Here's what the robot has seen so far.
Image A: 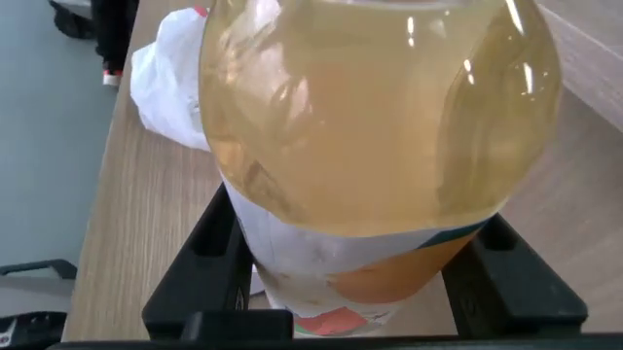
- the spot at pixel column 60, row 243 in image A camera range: 99.4 centimetres
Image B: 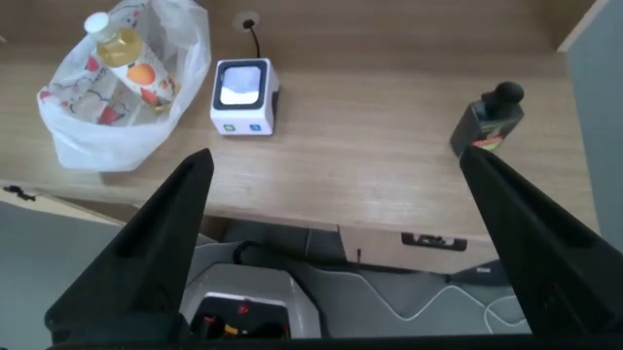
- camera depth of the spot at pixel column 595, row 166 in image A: 32.0 centimetres
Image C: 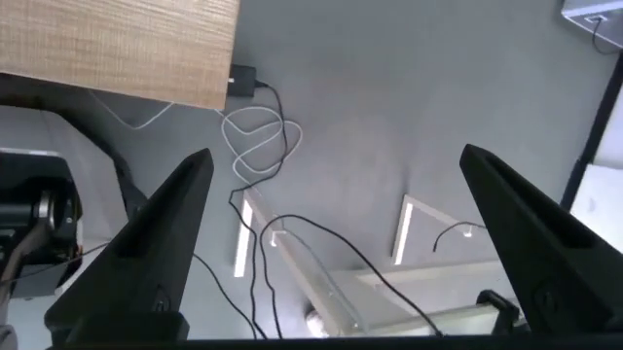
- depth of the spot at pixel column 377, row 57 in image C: 120.7 centimetres
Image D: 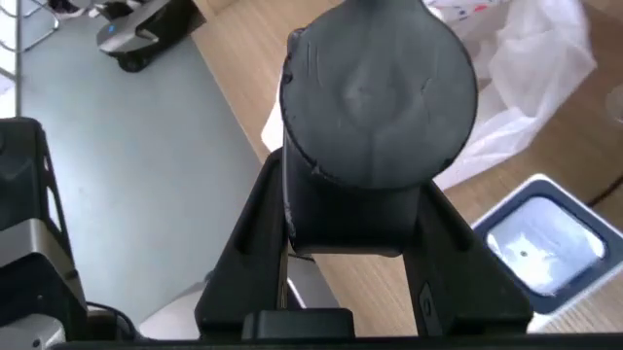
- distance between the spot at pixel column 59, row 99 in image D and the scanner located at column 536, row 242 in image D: 257.1 centimetres
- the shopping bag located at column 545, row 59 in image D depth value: 32.1 centimetres
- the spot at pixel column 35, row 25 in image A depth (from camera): 166.2 centimetres
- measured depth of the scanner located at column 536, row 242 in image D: 26.6 centimetres
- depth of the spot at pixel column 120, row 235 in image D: 142.5 centimetres
